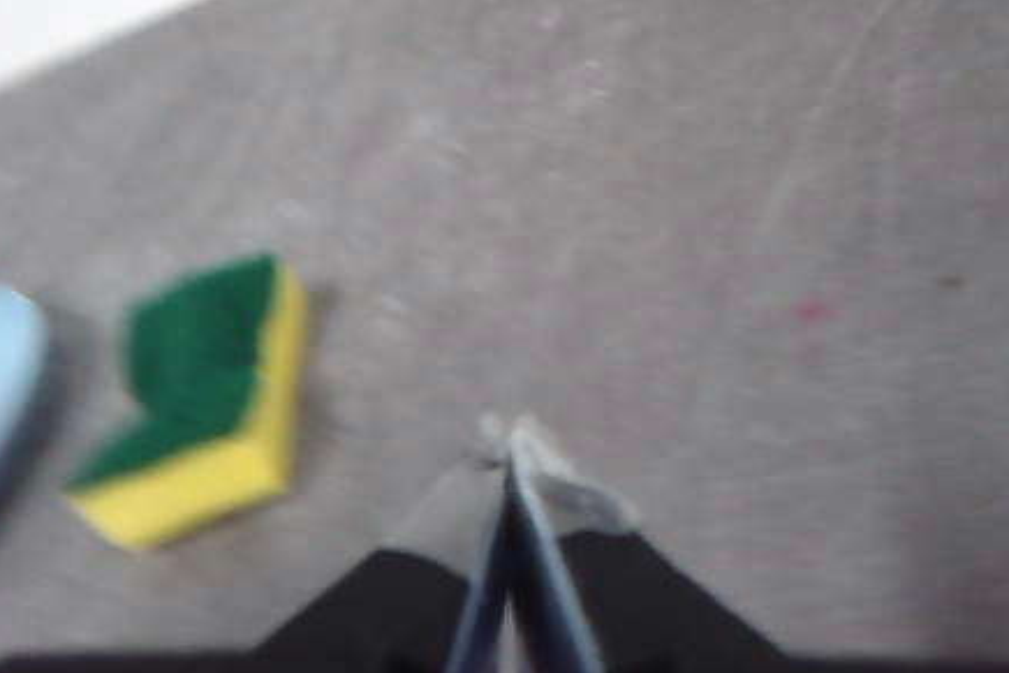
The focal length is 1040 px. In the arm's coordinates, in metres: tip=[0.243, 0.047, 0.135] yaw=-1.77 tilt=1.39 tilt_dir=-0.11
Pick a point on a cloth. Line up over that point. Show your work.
Cloth: pixel (204, 401)
Where the gripper would land: below the image
Error right in the image ~ -0.143 m
Error up in the image ~ 0.159 m
Image right, in the arm's axes = (cos(yaw), sin(yaw)) = (cos(-1.77), sin(-1.77)) = (-0.198, -0.980)
Image up, in the arm's axes = (-sin(yaw), cos(yaw)) = (0.980, -0.198)
Move = error right * image right + error up * image up = -0.143 * (-0.198, -0.980) + 0.159 * (0.980, -0.198) = (0.184, 0.109) m
New position = tip + move = (0.243, 0.047) + (0.184, 0.109) = (0.427, 0.156) m
Distance to move = sqrt(0.184**2 + 0.109**2) = 0.214 m
Lined up before the move (within 0.02 m)? 0.214 >= 0.02, so no
